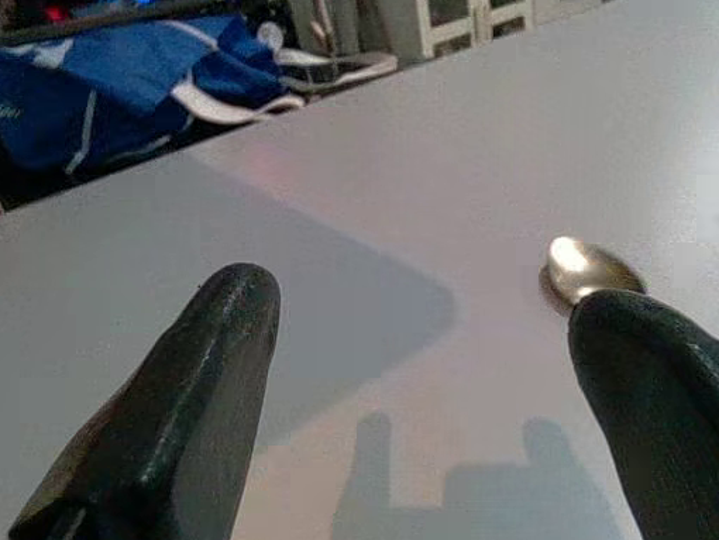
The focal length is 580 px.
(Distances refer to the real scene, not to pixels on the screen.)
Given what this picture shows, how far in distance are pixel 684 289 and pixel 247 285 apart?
249 millimetres

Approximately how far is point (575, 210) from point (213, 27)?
591mm

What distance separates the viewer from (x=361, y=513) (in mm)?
204

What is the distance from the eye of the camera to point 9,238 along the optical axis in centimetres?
49.7

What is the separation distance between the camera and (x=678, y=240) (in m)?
0.31

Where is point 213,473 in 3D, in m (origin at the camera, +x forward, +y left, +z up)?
(0.073, 0.018, -0.026)

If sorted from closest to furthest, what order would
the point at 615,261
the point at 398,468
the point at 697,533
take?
1. the point at 697,533
2. the point at 398,468
3. the point at 615,261

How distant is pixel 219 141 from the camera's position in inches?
25.06

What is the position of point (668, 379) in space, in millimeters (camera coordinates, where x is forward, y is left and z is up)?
(73, -41, -14)

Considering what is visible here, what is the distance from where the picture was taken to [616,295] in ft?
0.30

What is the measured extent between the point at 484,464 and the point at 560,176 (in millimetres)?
253

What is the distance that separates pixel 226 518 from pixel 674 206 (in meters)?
0.34

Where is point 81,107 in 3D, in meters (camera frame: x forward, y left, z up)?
(0.659, 0.313, 0.183)

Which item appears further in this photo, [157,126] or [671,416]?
[157,126]

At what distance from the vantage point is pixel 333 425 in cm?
24.3

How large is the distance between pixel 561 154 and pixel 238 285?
1.291ft

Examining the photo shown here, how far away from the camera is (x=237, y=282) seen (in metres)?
0.09

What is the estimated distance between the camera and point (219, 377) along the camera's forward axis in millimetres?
74

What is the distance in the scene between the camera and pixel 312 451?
0.23 meters

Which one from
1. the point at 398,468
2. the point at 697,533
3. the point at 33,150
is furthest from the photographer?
the point at 33,150

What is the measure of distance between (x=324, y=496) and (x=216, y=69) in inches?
26.82

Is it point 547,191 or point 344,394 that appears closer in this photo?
point 344,394

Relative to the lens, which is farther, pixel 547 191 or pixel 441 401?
pixel 547 191
